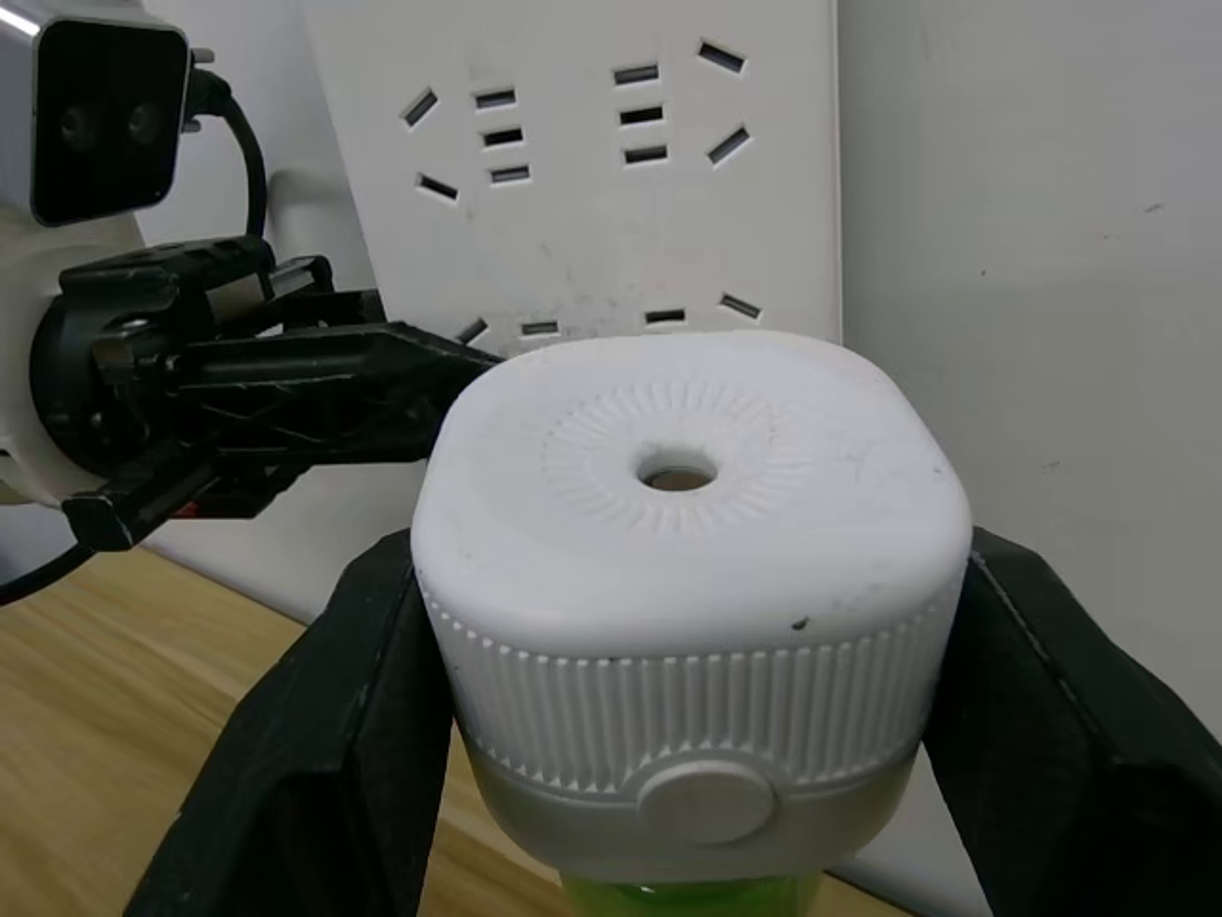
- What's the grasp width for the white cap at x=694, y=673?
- That'd be about 4.9 centimeters.
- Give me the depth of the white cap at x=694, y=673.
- Maybe 6.3 centimeters.
